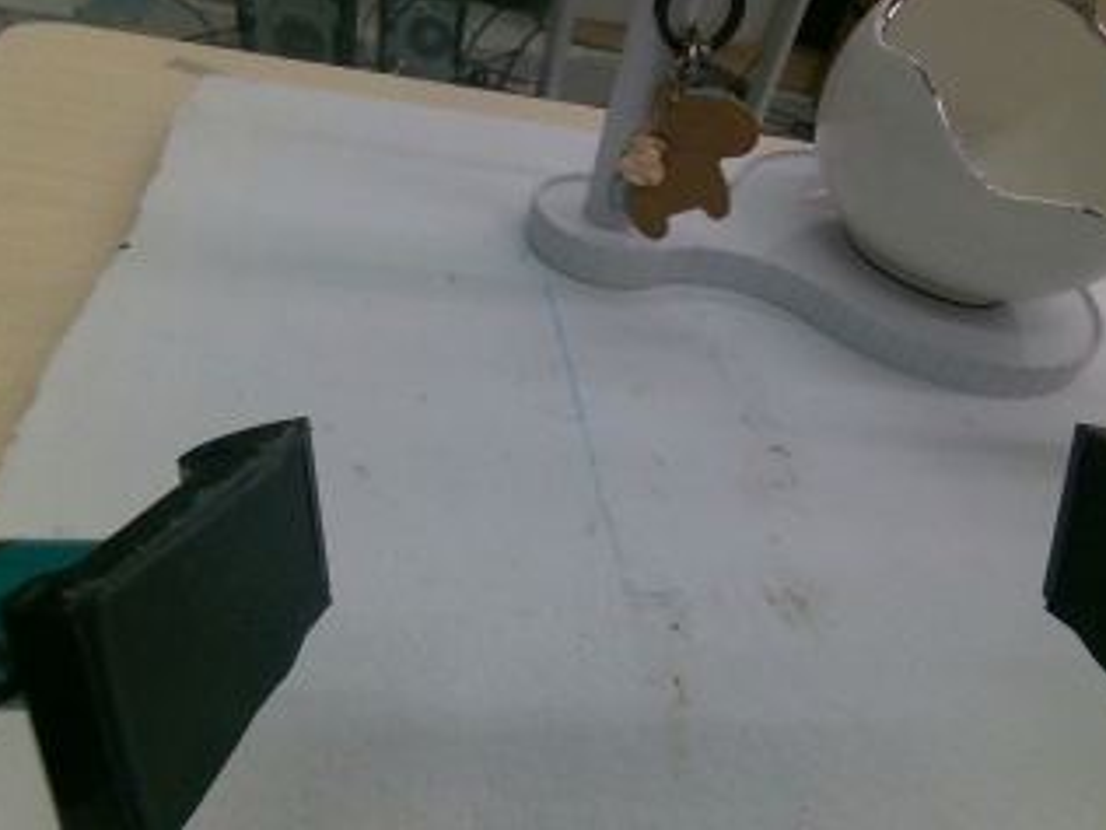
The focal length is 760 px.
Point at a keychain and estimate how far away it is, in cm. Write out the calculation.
Position in the image: (698, 134)
Edges: (655, 104), (757, 128)
Span in pixels = sqrt((757 - 655)^2 + (128 - 104)^2) = 105 px
Real span ≈ 3.3 cm
Depth = focal length * real span / span in pixels = 760 * 3.3 / 105 = 23.9 cm
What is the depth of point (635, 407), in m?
0.234
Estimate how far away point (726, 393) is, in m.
0.249
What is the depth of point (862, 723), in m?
0.173
